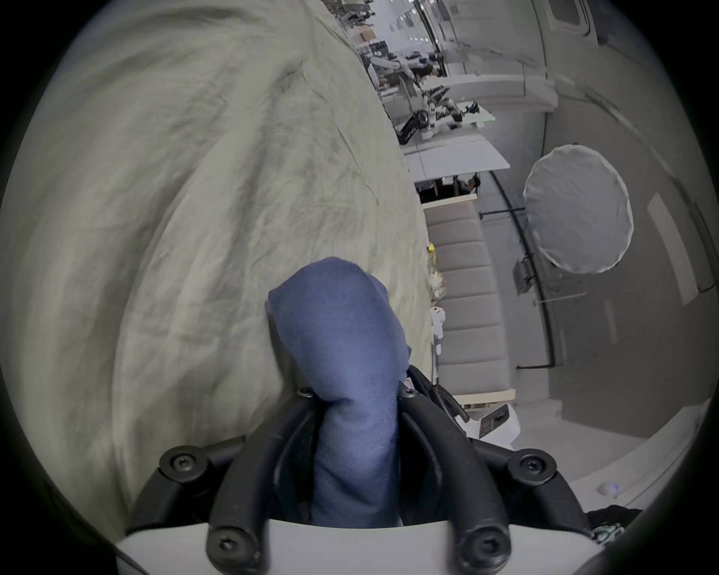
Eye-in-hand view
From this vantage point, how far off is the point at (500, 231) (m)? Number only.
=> 6.37
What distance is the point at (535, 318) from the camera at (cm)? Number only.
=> 488
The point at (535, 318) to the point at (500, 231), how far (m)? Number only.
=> 3.29
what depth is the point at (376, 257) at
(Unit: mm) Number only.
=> 246
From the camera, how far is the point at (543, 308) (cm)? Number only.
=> 483
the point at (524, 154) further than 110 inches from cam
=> Yes
